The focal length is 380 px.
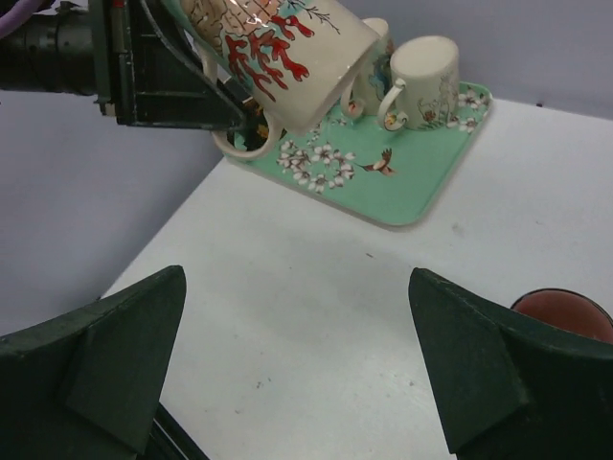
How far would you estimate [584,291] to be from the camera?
0.439 meters

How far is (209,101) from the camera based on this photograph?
0.939 feet

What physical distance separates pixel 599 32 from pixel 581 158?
160 millimetres

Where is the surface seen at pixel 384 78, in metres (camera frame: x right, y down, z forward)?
(0.135, -0.254, 0.635)

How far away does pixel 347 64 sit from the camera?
0.236m

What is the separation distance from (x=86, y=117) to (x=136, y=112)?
40.1cm

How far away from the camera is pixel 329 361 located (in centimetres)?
49.4

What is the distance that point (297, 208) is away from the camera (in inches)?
25.52

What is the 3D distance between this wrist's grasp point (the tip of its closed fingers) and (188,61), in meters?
0.203

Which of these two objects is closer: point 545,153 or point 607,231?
point 607,231

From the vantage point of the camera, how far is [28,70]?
0.901ft

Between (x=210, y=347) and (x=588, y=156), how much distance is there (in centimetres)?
60.9

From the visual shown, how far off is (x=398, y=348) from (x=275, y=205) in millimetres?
321

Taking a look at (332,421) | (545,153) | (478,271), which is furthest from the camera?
(545,153)

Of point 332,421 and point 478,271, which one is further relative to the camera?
point 478,271

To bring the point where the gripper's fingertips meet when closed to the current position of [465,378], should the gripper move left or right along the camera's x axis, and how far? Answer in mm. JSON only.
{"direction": "right", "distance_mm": 45}

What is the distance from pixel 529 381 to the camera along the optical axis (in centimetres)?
7.1

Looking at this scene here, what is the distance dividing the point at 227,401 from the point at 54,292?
398mm

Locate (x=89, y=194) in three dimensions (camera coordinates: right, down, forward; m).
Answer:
(-0.372, -0.060, 0.648)

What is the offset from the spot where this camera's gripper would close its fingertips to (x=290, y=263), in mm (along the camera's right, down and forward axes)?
(-19, 35, 445)

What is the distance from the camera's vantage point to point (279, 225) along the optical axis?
64.1 centimetres

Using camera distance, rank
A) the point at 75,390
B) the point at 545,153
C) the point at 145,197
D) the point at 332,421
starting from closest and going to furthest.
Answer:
the point at 75,390 < the point at 332,421 < the point at 545,153 < the point at 145,197

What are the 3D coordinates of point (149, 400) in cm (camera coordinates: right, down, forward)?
(-4.7, 5.2, 11.4)

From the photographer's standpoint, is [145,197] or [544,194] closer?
[544,194]

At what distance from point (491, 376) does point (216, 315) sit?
0.542m

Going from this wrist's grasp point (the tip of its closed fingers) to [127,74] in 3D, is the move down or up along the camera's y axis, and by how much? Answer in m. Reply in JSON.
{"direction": "up", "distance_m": 0.128}

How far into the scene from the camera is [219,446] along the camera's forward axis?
0.483 metres
